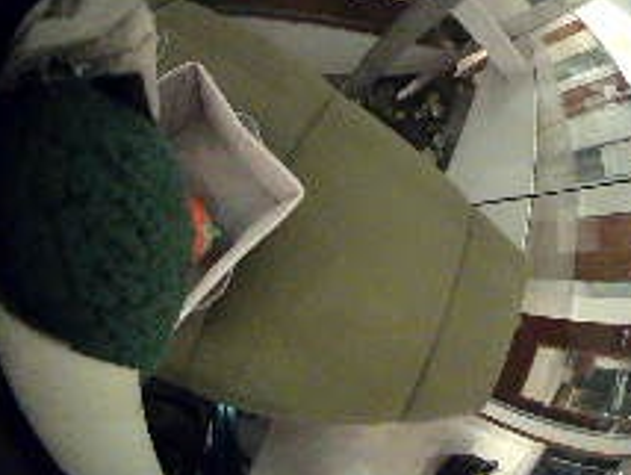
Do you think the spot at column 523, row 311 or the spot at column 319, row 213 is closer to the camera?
The spot at column 319, row 213 is nearer the lens.
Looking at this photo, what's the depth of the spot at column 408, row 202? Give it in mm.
The camera is 509 millimetres from the spot at column 408, row 202.
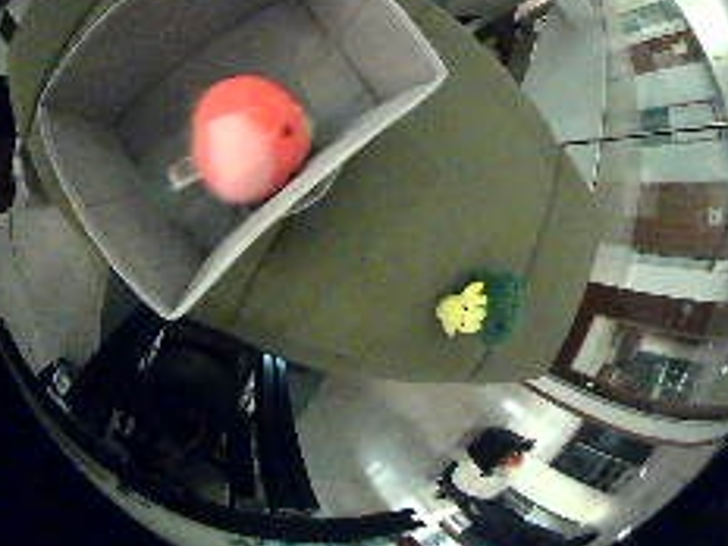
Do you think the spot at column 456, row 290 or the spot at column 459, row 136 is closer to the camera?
The spot at column 459, row 136 is nearer the lens.
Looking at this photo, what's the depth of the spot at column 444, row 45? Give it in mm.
The camera is 273 millimetres from the spot at column 444, row 45.
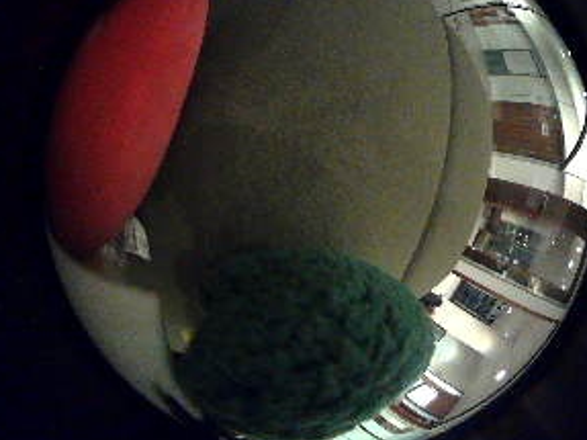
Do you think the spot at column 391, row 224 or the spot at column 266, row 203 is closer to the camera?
The spot at column 266, row 203 is nearer the lens.
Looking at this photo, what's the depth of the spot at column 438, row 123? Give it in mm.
The camera is 103 millimetres from the spot at column 438, row 123.
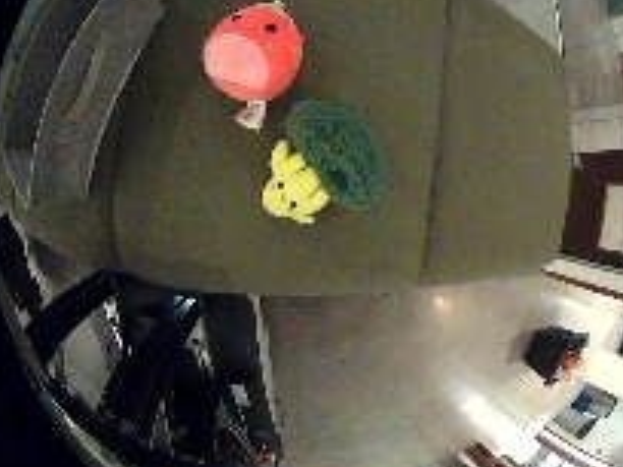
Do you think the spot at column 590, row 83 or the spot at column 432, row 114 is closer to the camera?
The spot at column 432, row 114 is nearer the lens.
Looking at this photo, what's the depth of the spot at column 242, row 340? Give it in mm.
The camera is 519 millimetres from the spot at column 242, row 340.
